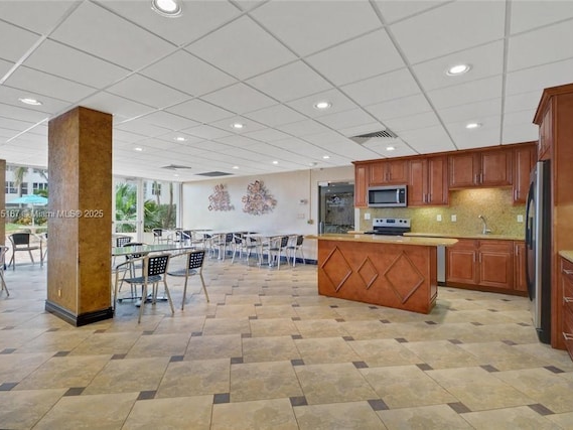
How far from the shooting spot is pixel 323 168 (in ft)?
26.5

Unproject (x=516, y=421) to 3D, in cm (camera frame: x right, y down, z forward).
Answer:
(144, 129, 188)

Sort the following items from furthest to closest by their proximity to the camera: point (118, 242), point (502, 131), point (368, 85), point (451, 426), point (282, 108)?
point (118, 242)
point (502, 131)
point (282, 108)
point (368, 85)
point (451, 426)

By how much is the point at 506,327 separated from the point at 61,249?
5.39 meters

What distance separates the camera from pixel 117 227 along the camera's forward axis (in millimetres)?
10248

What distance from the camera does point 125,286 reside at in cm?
561

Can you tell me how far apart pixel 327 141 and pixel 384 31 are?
9.72 feet

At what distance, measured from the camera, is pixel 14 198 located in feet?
26.8

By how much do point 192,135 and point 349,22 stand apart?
334 centimetres

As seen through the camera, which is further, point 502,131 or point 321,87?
point 502,131

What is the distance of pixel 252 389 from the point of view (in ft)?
7.44

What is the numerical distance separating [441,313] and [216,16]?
162 inches

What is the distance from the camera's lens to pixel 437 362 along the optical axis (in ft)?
8.74

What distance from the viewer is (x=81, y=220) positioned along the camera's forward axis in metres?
3.60

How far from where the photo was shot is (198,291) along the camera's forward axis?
5226 millimetres

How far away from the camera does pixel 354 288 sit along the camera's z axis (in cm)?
458

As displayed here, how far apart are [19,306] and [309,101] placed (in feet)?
15.7

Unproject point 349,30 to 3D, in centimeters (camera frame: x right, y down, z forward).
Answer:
(42, -122, 201)

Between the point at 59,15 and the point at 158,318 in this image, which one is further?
the point at 158,318

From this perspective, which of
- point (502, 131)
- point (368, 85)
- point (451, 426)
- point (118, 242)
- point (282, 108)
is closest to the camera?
point (451, 426)

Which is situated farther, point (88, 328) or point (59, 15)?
point (88, 328)

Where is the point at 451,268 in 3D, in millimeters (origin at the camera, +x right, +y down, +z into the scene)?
(2980, 961, 5433)

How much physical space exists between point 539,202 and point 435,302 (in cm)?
200
